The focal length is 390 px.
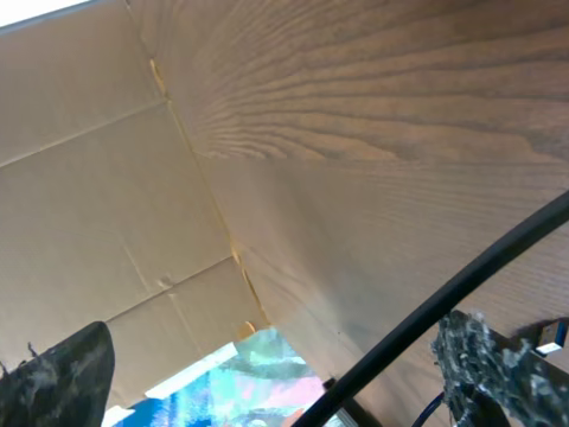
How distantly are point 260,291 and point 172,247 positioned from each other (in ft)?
0.71

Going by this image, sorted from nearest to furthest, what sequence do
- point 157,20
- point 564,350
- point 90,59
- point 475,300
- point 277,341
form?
point 564,350
point 475,300
point 157,20
point 90,59
point 277,341

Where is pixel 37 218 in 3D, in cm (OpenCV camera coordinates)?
(-49.1, 1.1, 73.4)

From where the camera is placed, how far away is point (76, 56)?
71.8 cm

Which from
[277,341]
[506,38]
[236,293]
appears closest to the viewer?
[506,38]

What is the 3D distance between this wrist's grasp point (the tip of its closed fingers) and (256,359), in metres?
0.94

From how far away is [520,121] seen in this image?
150mm

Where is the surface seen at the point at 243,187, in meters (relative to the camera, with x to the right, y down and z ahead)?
(-0.062, -0.038, 0.579)

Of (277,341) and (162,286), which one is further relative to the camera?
(277,341)

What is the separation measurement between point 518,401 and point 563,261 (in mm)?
119

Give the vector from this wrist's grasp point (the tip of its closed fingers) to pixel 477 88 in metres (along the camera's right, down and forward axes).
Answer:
(0.084, -0.085, 0.065)

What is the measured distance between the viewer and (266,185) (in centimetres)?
47.2

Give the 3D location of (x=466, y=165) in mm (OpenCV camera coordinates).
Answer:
(85, -22, 184)

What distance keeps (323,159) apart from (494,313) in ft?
0.52

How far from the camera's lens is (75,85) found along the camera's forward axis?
0.72 m

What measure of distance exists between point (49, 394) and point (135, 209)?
2.574 ft

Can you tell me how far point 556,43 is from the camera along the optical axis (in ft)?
0.42

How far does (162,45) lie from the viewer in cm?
62.3

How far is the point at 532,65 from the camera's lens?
5.39 inches

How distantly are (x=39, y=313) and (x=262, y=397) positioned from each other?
57.0 centimetres

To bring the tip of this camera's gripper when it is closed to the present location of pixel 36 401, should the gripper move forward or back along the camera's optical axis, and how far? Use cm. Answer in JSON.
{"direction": "back", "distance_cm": 3.0}

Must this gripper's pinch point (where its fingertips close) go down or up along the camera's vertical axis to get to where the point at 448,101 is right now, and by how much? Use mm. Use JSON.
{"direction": "up", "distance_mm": 85}

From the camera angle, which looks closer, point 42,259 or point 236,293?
point 42,259

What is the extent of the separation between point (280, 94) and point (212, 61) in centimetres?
15.9

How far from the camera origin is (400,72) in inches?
7.59

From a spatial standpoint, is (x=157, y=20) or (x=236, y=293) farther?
(x=236, y=293)

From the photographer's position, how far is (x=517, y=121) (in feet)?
0.50
